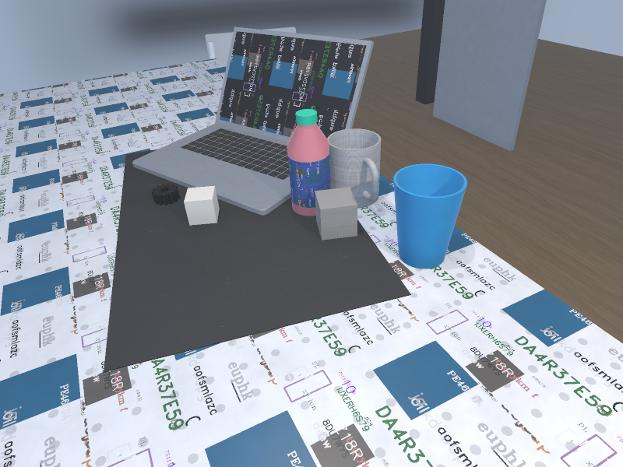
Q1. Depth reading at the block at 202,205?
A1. About 67.3 cm.

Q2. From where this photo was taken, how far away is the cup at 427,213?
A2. About 52.2 cm.

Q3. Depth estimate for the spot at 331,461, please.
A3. About 38.2 cm.

